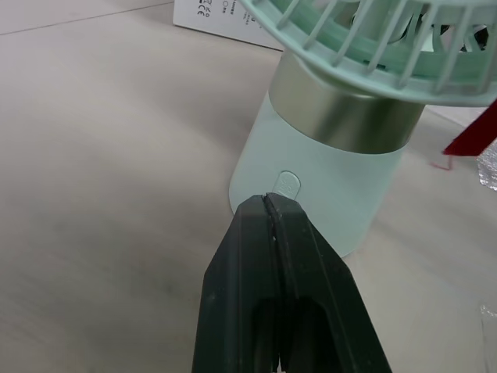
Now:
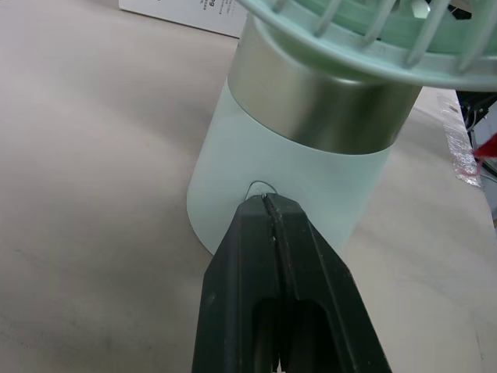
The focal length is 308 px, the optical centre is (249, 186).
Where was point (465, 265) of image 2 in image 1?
[476, 261]
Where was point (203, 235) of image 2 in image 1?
hidden
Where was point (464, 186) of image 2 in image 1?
[485, 190]
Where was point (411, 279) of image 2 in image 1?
[421, 267]
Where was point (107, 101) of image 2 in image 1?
[167, 106]
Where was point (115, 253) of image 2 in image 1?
[176, 224]
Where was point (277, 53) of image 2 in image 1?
[309, 76]
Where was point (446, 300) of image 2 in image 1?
[453, 288]
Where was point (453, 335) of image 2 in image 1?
[455, 317]
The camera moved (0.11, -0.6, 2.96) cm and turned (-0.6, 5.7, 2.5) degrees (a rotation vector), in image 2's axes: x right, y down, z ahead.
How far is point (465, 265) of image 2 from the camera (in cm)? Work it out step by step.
Same point in image 1: (476, 261)
Lens distortion: small
With the camera's turn undone = (476, 261) rotated by (0.6, -5.7, -2.5) degrees = (434, 244)
Disparity in x = 434 − 465 = -31 px
Pixels from centre = 434 − 249 = 185 px
Depth = (focal length × move right − pixels from centre × move ahead) / disparity = (308 × 0.11 − 185 × 2.96) / (-31) = (33.88 − 547.6) / (-31) = -513.72 / (-31) = 16.6 cm
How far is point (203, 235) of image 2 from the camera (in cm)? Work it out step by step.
Same point in image 1: hidden, so can't triangulate
Depth by eye ≈ 12.1 cm
